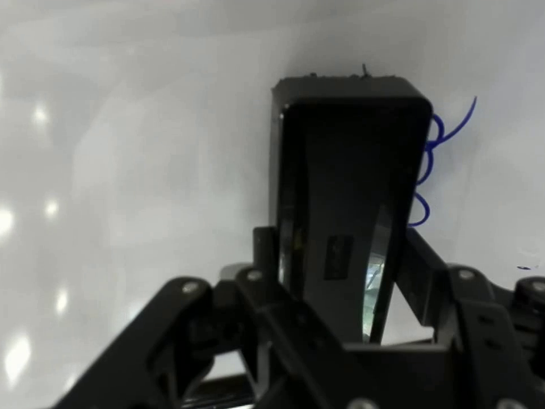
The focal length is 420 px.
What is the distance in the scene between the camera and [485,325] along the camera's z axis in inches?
3.76

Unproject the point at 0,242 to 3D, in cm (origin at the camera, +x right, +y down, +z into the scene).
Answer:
(-10.3, 1.5, 15.5)

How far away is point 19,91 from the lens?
5.22 inches

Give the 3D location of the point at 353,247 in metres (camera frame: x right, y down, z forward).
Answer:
(0.030, 0.016, 0.155)

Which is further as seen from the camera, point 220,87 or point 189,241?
point 189,241

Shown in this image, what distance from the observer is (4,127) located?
13.7 centimetres

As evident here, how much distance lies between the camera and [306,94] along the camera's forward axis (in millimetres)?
132

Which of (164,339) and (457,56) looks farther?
(457,56)

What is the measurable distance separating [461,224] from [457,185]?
24 millimetres

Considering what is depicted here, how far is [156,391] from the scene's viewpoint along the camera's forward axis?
83 millimetres

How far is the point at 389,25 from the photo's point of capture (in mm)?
153

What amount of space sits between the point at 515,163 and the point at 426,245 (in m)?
0.083

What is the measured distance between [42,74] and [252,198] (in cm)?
8.7

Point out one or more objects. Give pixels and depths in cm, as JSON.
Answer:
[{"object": "looped blue scribble", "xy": [459, 127], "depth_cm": 18.1}, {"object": "black eraser", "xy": [352, 153], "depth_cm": 13.8}]

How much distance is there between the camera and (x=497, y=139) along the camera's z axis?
188 millimetres

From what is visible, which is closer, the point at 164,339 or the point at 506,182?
the point at 164,339

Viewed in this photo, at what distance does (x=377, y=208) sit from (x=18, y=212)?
13.1 centimetres

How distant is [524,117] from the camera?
0.186m
